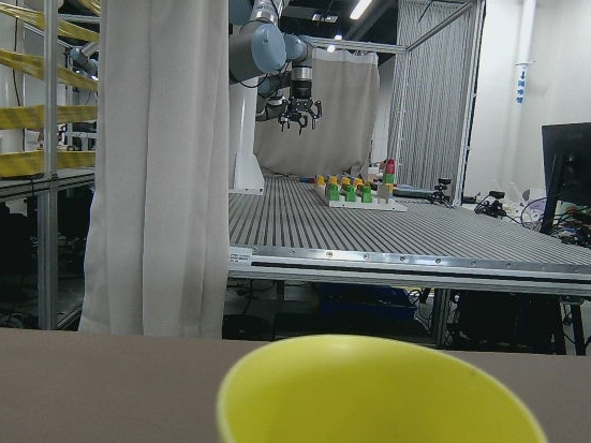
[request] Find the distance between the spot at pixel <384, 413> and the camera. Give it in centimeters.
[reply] 14.4cm
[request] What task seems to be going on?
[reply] Handling a yellow object at a table
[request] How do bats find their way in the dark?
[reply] Most bats use echolocation, making sounds and listening for the echoes.
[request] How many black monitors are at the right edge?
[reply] Just one
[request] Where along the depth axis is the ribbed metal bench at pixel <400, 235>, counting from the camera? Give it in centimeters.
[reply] 133.7cm
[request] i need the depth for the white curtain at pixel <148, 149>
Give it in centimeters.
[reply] 96.2cm
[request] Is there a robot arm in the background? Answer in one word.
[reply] Yes
